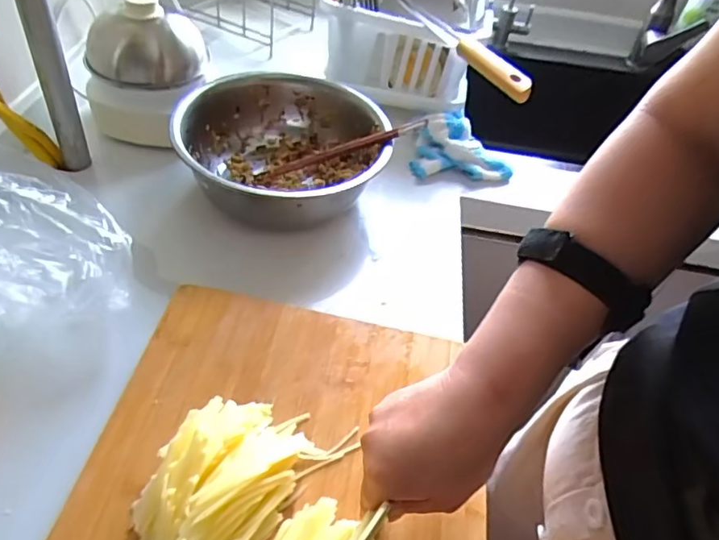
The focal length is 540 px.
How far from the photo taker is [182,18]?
68.6 cm

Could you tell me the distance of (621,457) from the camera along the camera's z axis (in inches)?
13.34

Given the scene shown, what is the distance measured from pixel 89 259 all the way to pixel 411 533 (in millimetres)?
359

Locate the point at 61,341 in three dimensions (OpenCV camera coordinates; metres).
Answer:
(-0.282, 0.067, 0.486)

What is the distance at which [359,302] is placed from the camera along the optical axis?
2.773ft

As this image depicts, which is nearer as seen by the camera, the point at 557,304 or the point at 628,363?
the point at 557,304

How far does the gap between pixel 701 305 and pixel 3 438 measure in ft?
1.773

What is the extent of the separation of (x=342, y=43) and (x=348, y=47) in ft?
0.042

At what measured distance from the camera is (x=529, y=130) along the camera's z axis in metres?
1.179

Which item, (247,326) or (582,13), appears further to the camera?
(582,13)

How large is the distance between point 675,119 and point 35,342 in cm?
52.1

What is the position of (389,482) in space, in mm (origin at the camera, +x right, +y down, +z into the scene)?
(18, 132, 335)

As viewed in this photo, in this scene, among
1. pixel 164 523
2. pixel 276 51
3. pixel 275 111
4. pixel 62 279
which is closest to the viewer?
pixel 164 523

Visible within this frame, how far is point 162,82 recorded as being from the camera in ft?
2.183

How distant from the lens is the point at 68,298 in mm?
480

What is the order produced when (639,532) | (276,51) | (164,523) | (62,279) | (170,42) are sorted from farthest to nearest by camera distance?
(276,51)
(170,42)
(62,279)
(164,523)
(639,532)

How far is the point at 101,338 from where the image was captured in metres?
0.515

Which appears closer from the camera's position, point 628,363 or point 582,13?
point 628,363

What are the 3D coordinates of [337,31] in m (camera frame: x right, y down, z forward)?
(-0.034, -0.348, 0.787)

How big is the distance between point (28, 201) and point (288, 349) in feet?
0.882

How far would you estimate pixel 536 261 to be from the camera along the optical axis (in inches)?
13.75

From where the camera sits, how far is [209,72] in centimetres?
73.9

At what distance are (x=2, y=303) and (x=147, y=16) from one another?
1.332ft
